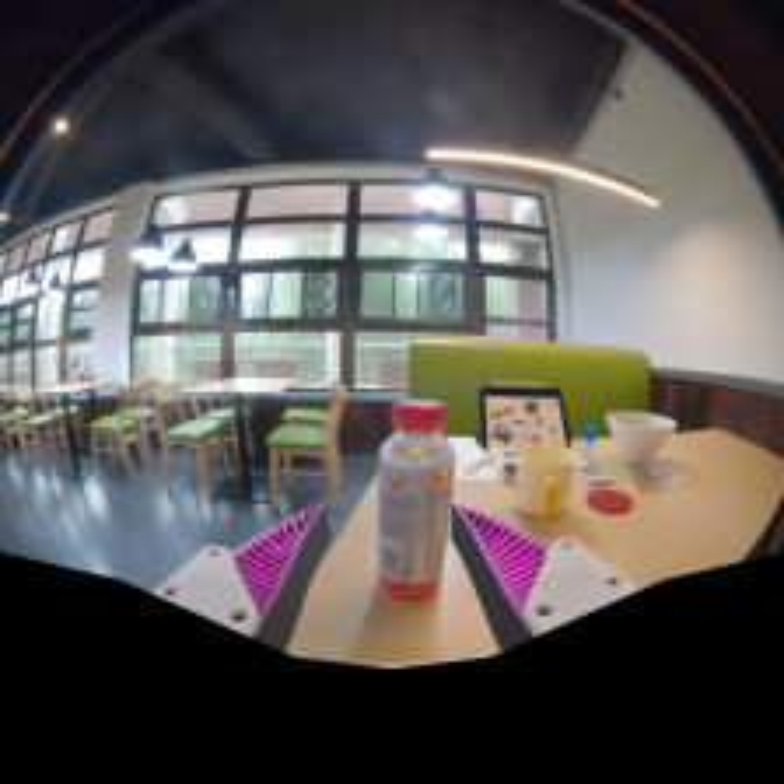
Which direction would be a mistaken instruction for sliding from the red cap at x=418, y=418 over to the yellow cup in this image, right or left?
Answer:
left
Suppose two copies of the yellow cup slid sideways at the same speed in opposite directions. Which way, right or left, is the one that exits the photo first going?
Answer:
right
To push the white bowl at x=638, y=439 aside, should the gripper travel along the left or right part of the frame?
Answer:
right
